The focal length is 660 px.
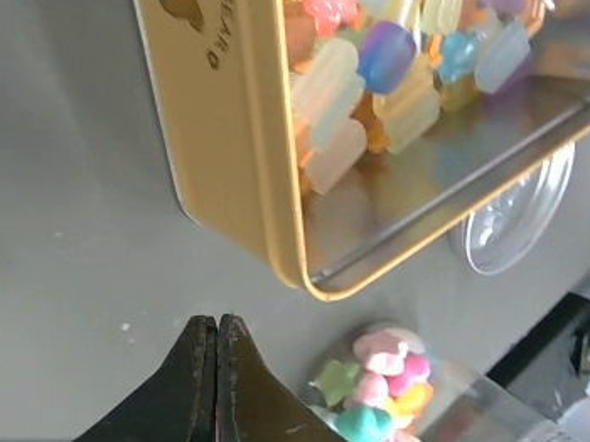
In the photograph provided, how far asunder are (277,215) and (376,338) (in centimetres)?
16.3

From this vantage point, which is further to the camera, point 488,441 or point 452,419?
point 452,419

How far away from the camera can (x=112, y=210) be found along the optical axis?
0.19 m

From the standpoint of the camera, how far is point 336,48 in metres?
0.22

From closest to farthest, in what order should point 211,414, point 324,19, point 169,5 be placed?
point 211,414 < point 169,5 < point 324,19

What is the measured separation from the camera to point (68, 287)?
7.55 inches

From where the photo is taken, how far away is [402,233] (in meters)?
0.22

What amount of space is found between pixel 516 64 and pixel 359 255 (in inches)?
5.12

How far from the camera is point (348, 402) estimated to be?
0.970 feet

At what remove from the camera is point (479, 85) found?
27.8cm

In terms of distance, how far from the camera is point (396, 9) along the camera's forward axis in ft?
0.75

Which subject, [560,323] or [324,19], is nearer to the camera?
[324,19]

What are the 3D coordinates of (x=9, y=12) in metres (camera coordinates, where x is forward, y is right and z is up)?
(0.150, -0.067, 0.049)

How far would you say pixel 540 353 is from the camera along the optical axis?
0.49 metres

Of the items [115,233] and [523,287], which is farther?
[523,287]

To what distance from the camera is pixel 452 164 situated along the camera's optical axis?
249mm

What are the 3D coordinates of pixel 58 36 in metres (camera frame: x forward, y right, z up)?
(0.161, -0.059, 0.046)

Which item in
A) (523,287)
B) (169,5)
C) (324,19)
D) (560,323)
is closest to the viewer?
(169,5)

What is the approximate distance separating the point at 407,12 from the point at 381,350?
14.8cm

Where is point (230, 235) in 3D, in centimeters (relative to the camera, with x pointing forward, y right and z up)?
(19.0, -1.9, -0.4)

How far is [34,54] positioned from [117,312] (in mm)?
88

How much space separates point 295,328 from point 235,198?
116 mm

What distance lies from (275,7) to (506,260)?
28.7 centimetres
